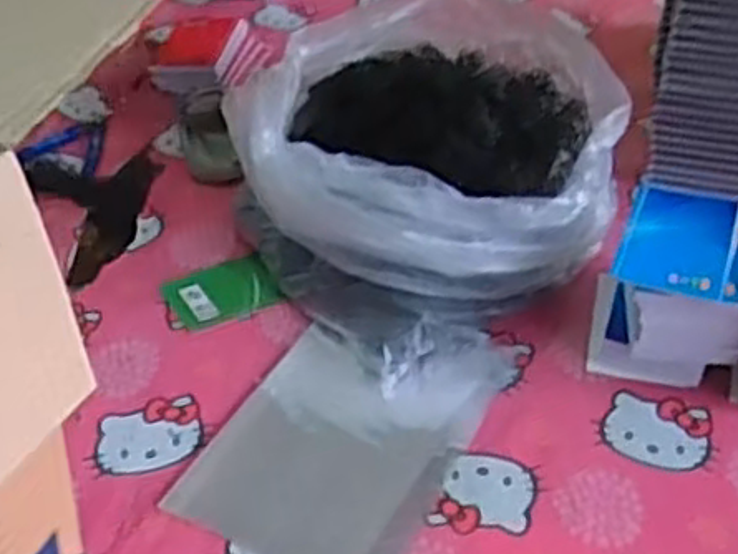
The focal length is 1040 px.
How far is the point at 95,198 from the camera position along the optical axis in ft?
3.50

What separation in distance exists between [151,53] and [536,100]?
576 mm

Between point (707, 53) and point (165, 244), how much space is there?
0.54 m

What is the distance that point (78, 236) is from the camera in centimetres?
101.1

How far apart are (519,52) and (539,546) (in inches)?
19.50

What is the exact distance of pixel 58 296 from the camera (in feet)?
1.65

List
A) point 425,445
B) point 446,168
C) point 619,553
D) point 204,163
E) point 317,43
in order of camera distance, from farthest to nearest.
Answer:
point 204,163, point 317,43, point 446,168, point 425,445, point 619,553

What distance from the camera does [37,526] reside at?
58.8 cm

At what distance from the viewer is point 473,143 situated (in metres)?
0.88

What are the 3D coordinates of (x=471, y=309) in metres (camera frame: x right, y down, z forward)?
(0.085, 0.027, 0.860)

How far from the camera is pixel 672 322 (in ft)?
2.58

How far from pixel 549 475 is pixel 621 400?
3.98 inches

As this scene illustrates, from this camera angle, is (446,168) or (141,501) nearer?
(141,501)

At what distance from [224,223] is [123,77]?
13.44 inches

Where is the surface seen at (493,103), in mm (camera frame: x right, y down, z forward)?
(107, -149, 893)

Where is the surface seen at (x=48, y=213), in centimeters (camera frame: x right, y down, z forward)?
(-31.8, -6.4, 103.7)

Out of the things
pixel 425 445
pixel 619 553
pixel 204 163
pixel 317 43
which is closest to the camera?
pixel 619 553

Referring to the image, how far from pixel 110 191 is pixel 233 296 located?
227 millimetres

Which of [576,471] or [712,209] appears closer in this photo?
[576,471]

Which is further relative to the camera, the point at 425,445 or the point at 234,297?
the point at 234,297

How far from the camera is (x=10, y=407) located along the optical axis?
0.50 meters

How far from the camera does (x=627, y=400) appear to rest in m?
0.82

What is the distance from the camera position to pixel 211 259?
3.252 ft
